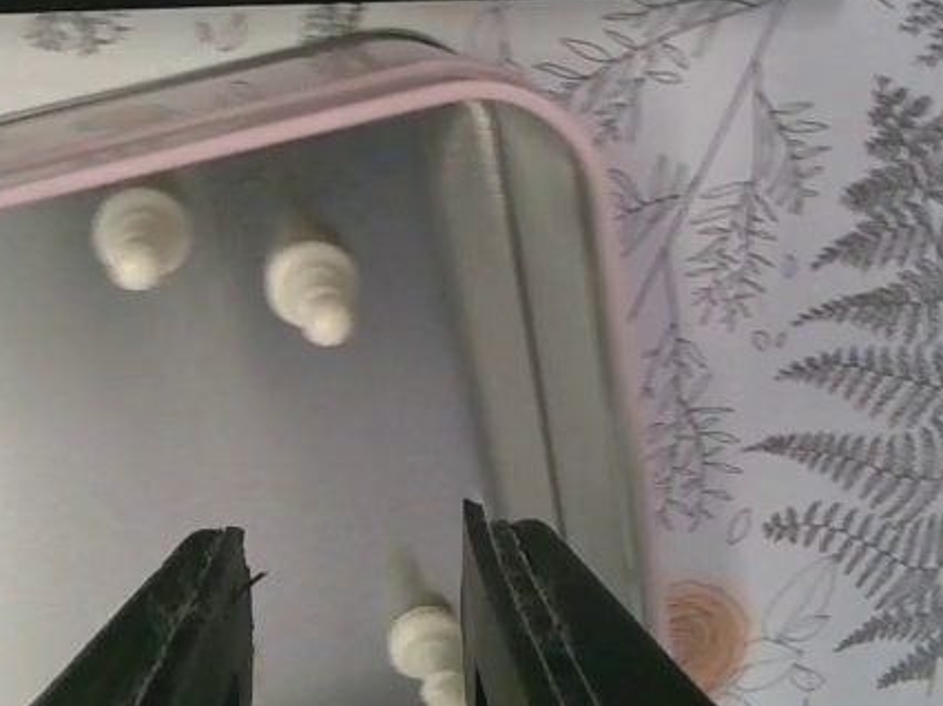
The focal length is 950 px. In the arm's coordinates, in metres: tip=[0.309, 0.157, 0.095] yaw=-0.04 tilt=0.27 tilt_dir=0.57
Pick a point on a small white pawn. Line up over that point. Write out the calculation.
Small white pawn: at (142, 222)
Spot straight below the gripper: (290, 327)
Gap right in the picture ≈ -0.023 m
Gap up in the picture ≈ 0.018 m
Picture right, in the arm's axes = (cos(yaw), sin(yaw)) = (cos(-0.04), sin(-0.04)) = (0.999, -0.040)
Picture up, in the arm's axes = (-sin(yaw), cos(yaw)) = (0.040, 0.999)
Move = gap right × picture right + gap up × picture up = -0.023 × (0.999, -0.040) + 0.018 × (0.040, 0.999) = (-0.022, 0.019) m
Goal = tip + move = (0.309, 0.157) + (-0.022, 0.019) = (0.287, 0.176) m
Distance to move = √((-0.022)² + 0.019²) = 0.029 m
Lined up already (within 0.02 m)? 0.029 ≥ 0.02, so no
